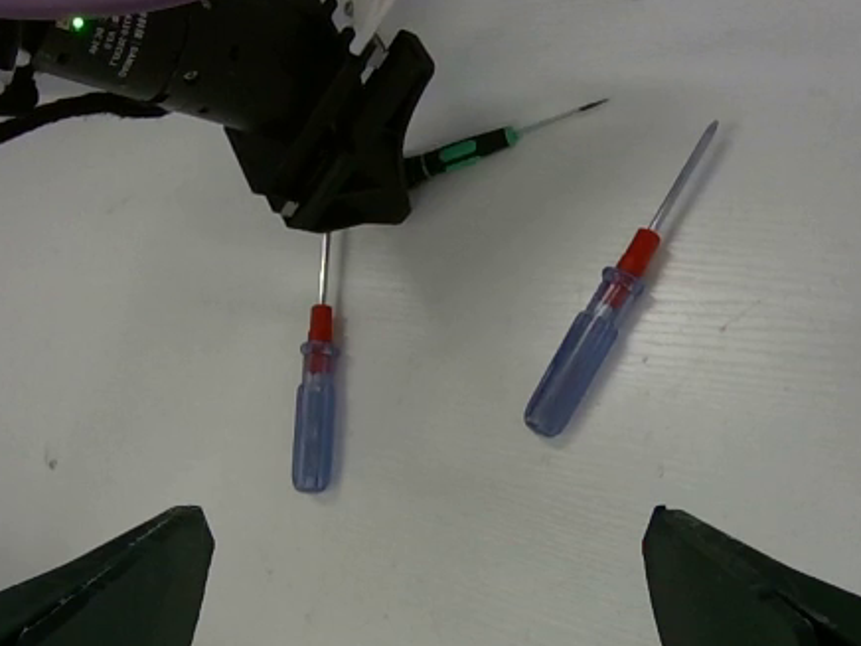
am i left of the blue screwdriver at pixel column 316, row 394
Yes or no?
no
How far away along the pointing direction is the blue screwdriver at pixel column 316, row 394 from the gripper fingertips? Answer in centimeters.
20.1
